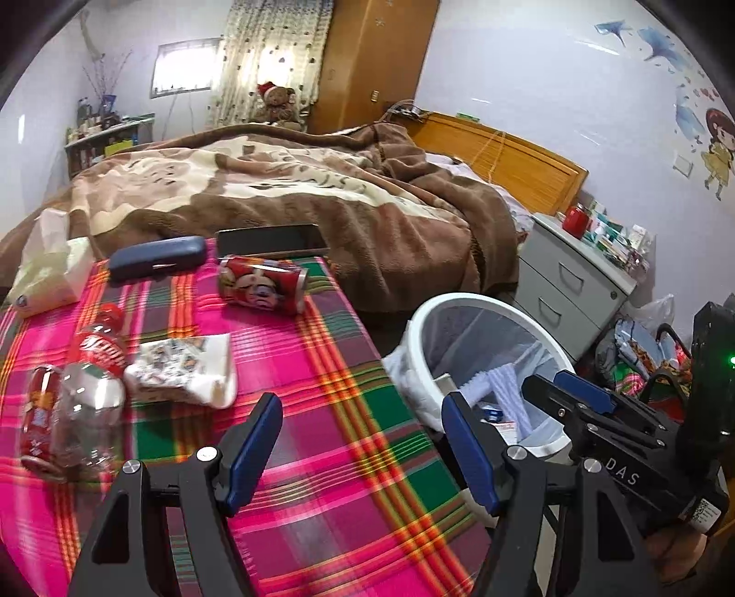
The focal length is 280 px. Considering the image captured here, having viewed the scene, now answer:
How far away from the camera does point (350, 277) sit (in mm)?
609

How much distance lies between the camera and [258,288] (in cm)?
25.0

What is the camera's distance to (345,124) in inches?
62.20

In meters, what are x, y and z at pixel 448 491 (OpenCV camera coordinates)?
(0.064, 0.128, 0.181)

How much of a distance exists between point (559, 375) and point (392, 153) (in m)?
1.288

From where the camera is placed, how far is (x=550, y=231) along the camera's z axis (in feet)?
2.270

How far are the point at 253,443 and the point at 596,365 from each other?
0.685 meters

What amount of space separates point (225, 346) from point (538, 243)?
88.6cm

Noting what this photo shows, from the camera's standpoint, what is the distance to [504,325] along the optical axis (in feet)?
1.247

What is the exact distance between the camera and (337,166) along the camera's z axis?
3.300ft

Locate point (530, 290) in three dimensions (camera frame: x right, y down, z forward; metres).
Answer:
(0.544, -0.104, 0.807)

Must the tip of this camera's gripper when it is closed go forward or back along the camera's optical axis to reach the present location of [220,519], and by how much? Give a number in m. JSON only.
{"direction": "back", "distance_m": 0.081}

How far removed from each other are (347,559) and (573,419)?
0.524 feet

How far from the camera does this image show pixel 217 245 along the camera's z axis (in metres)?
0.335

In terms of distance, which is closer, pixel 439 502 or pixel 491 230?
pixel 439 502

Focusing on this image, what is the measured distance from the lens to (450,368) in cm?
42.9

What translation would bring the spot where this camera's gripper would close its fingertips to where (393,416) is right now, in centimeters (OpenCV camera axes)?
(2.4, 4.3, 9.2)

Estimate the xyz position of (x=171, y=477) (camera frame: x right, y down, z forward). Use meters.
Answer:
(-0.058, 0.047, 0.061)

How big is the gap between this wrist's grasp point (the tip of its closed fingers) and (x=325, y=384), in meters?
0.109

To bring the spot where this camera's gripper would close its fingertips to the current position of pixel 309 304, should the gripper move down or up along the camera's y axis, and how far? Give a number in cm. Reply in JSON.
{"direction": "up", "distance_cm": 5.4}

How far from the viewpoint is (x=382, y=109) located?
5.209 ft

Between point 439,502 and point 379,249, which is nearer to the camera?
point 439,502

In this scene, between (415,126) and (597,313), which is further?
(415,126)

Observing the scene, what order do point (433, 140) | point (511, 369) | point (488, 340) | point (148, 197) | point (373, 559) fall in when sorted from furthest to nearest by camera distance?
point (433, 140)
point (148, 197)
point (488, 340)
point (511, 369)
point (373, 559)

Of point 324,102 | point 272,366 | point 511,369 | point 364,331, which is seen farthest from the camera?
point 324,102

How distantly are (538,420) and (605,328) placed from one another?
564mm

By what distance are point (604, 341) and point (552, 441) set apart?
1.601 feet
